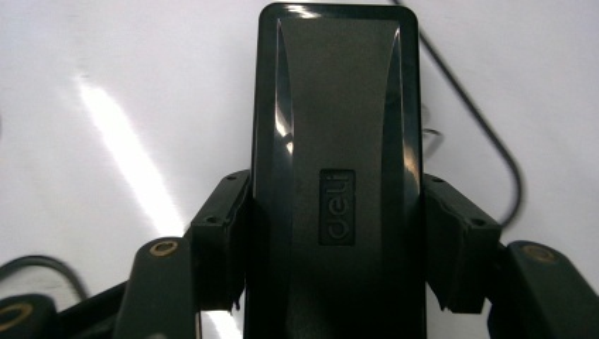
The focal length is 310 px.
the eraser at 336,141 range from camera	7.8 centimeters.
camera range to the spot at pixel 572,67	13.0 centimeters.
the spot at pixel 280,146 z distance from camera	7.8 centimeters.
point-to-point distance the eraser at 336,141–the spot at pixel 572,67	12.4 centimeters.
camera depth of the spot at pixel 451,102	12.3 centimeters.
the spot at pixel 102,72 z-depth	12.3 centimeters.
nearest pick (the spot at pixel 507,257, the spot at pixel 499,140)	The spot at pixel 507,257.
